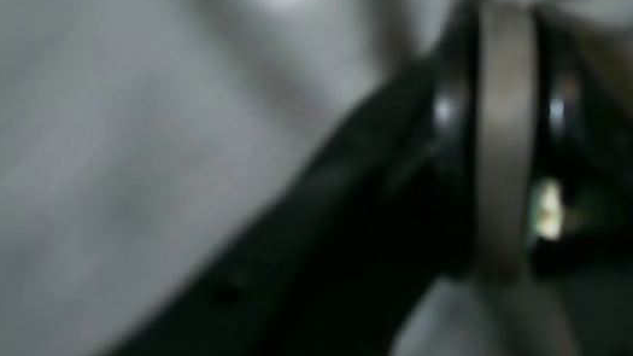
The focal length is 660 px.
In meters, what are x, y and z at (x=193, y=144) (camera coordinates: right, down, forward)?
(-0.023, -0.007, 0.143)

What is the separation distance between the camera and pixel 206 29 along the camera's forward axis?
0.14 metres

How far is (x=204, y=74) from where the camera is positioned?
0.453 feet

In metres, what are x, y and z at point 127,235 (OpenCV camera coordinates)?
(-0.037, 0.011, 0.153)

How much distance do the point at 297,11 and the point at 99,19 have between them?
38 millimetres

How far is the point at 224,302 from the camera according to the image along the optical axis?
2.68 inches

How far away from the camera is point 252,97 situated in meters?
0.14

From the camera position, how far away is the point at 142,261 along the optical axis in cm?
15.4

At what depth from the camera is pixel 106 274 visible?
0.513 ft

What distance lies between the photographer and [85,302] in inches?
6.25

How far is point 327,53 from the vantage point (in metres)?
0.13

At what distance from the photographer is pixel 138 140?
14.5 centimetres

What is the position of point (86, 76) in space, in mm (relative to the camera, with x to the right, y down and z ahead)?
(-43, -21, 142)
